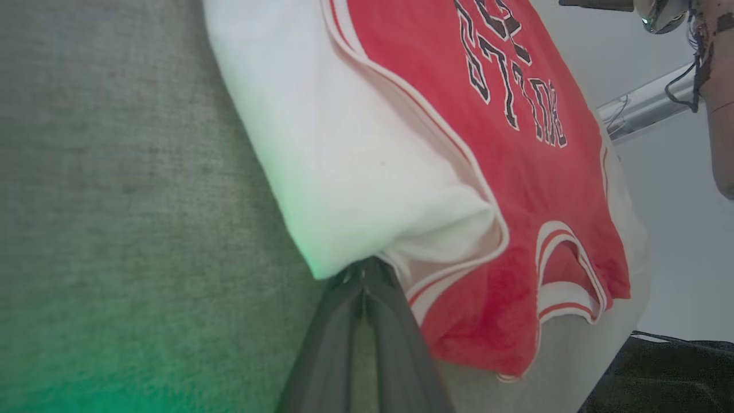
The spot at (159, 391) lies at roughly 6.2cm from the camera.
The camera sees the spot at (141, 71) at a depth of 7.2cm.
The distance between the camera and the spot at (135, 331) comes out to 6.2cm.
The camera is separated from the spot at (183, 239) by 7.0cm.
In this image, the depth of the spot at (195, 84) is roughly 7.9cm.
